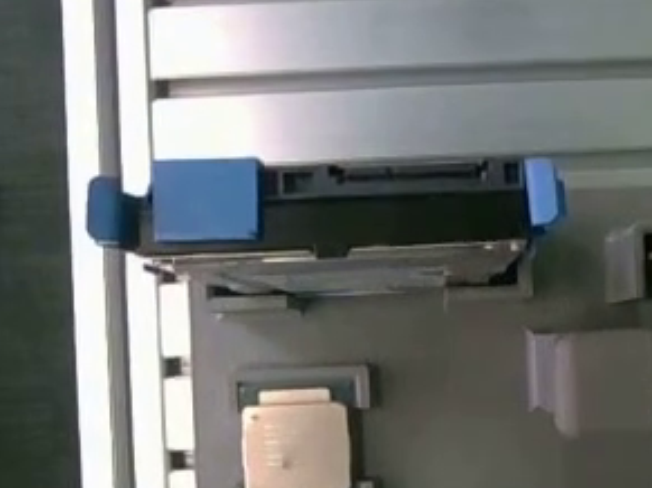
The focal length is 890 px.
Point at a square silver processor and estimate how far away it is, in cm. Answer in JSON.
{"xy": [294, 428], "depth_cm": 35.6}
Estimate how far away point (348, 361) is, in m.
0.370
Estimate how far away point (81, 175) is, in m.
0.378
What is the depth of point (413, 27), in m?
0.384
